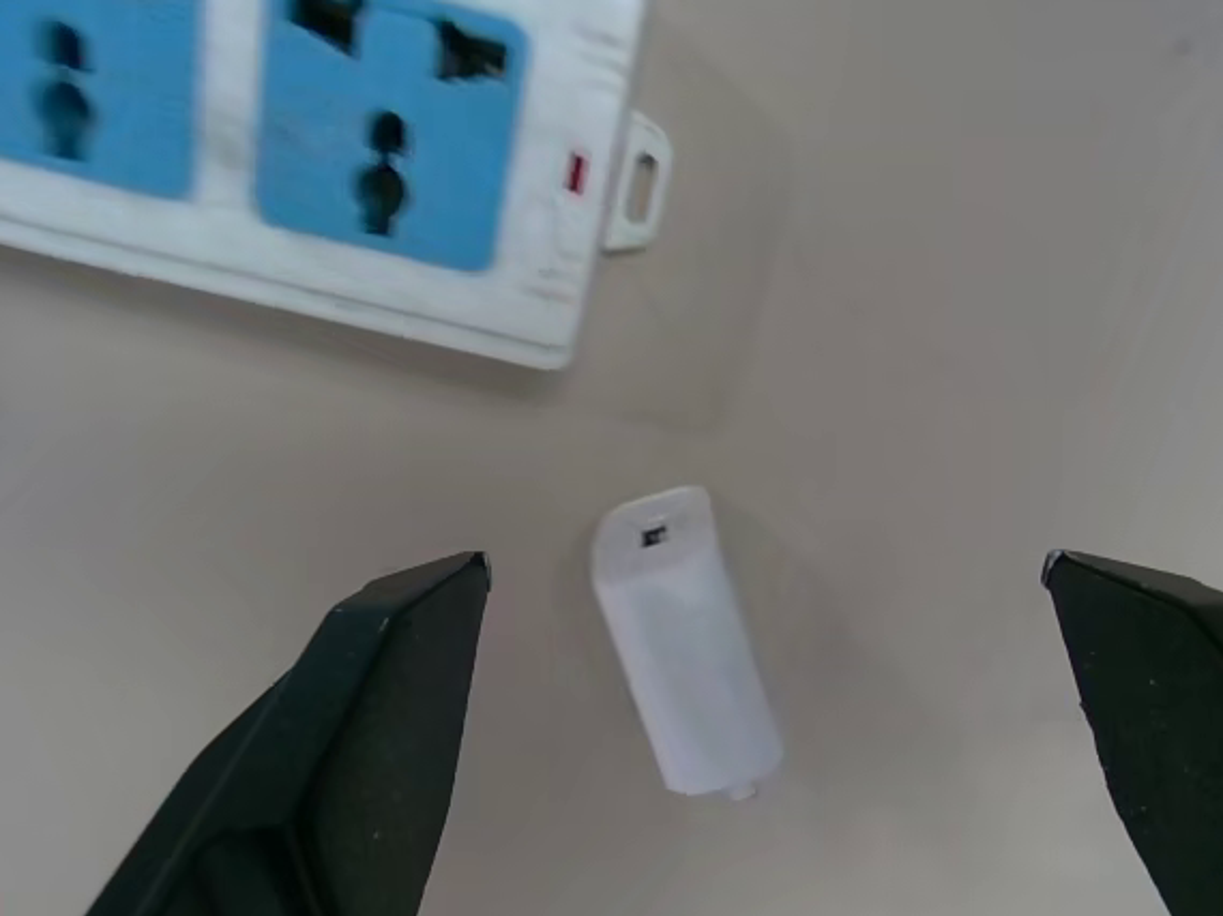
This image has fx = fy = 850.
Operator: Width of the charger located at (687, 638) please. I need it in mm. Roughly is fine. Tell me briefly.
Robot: My estimate is 25 mm.
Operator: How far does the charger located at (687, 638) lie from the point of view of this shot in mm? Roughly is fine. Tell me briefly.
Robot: The depth is 161 mm.
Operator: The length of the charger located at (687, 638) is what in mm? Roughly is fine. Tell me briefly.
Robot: Around 62 mm long.
